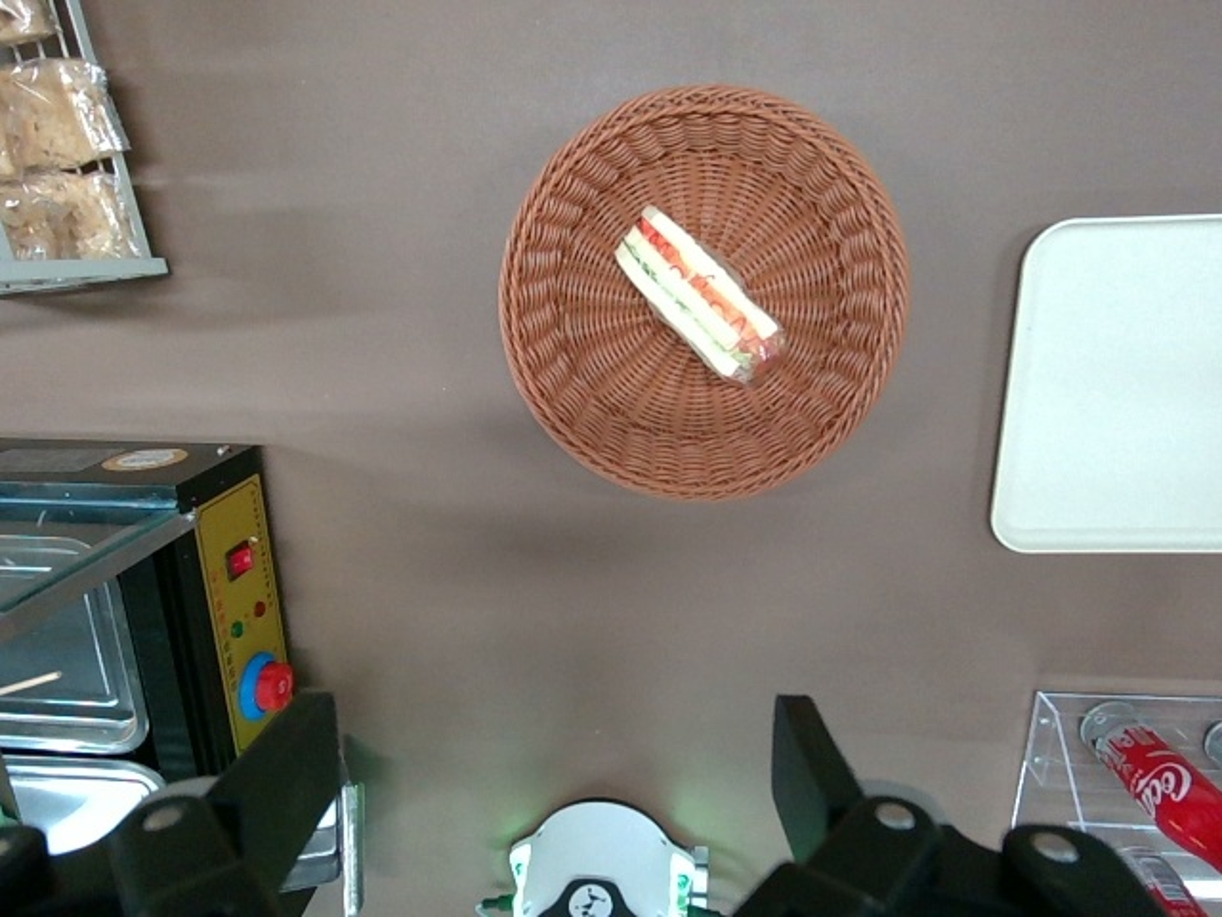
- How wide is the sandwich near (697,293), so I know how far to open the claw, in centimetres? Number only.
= 5.0
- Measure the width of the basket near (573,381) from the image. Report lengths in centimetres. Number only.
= 29.2
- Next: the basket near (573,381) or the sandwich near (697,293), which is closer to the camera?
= sandwich
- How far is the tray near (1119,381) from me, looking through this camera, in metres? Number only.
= 0.577
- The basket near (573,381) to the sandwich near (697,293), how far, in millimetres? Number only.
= 142
